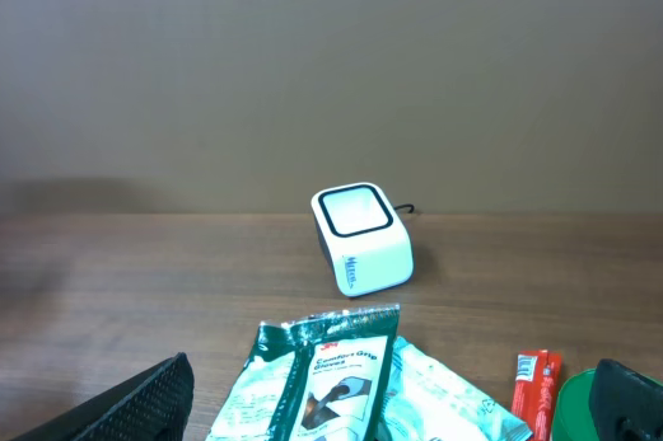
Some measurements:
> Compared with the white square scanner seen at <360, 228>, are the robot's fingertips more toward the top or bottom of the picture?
The robot's fingertips are closer to the bottom edge than the white square scanner seen at <360, 228>.
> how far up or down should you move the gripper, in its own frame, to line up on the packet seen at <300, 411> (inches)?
The gripper's vertical error to the packet seen at <300, 411>, expressed in its own frame, is 6.5 inches down.
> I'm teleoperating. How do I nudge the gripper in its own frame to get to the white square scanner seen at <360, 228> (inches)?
You'd move 1.4 inches left, 4.6 inches down and 13.4 inches forward.
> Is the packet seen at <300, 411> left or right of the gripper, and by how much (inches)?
It comes to 2.5 inches left.
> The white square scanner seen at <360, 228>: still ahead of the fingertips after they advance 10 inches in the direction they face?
Yes
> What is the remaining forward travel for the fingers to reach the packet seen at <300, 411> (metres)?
About 0.135 metres.
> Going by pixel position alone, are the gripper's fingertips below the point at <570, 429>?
No.
